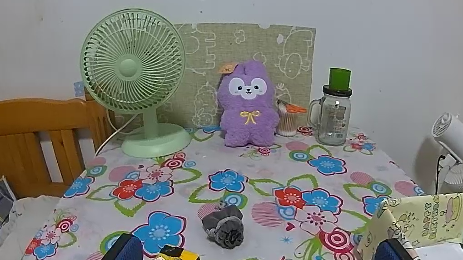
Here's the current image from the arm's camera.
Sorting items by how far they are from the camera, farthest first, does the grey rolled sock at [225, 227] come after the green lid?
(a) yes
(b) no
(a)

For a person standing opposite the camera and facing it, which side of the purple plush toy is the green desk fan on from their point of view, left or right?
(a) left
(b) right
(b)

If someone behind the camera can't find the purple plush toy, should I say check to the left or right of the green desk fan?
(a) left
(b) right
(b)

